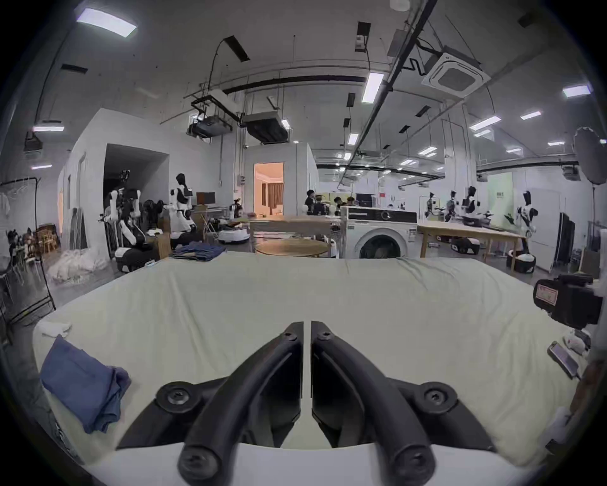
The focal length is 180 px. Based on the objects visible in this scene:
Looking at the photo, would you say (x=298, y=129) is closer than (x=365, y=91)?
No

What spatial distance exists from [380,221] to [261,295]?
1081 millimetres

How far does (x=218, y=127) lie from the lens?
448.3cm

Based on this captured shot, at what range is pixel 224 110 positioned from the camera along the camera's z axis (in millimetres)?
3883

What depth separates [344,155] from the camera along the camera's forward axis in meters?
7.925

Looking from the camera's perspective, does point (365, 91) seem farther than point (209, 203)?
No

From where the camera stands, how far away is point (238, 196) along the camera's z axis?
598.2cm

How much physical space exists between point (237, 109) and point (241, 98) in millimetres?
1789

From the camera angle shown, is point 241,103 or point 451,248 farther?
point 241,103

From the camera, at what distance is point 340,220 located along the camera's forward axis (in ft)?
4.655

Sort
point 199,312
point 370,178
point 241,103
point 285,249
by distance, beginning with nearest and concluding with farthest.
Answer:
point 199,312, point 285,249, point 241,103, point 370,178

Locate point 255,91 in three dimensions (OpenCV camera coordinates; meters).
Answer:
(-1.726, -5.484, 4.851)

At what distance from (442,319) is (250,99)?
7.475m

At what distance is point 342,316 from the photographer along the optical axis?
439 millimetres

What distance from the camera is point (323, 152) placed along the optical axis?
800.5 cm

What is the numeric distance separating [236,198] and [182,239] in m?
3.250

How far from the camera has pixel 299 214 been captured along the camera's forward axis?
633.5cm

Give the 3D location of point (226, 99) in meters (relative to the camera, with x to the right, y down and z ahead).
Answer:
(-1.777, -3.334, 3.041)

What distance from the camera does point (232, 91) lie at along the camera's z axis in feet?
9.801

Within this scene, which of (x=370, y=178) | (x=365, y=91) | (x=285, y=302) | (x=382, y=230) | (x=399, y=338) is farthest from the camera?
(x=370, y=178)

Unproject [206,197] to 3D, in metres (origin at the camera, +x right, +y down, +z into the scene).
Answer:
(-2.909, -1.372, 4.796)

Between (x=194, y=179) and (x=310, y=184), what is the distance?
4.078m

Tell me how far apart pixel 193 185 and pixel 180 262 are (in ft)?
16.517
